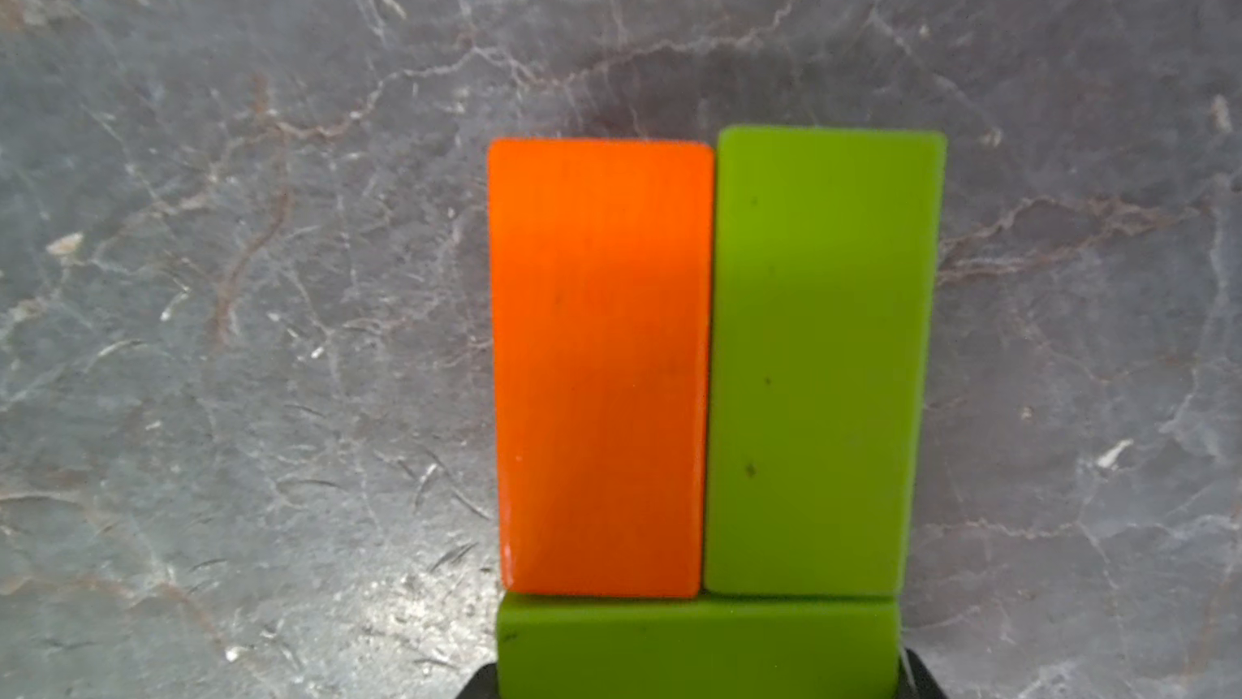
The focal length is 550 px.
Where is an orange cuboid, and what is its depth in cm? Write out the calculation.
Pixel: (602, 369)
Endpoints: (494, 366), (708, 368)
Apparent size = sqrt((708 - 494)^2 + (368 - 366)^2) = 214 px
Physical size: about 3.0 cm
Distance = focal length * physical size / apparent size = 550 * 3.0 / 214 = 7.7 cm
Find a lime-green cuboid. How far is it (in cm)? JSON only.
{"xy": [821, 361], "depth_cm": 7.8}
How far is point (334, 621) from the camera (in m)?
0.114
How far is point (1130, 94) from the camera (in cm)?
10.0
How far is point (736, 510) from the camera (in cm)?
8.1
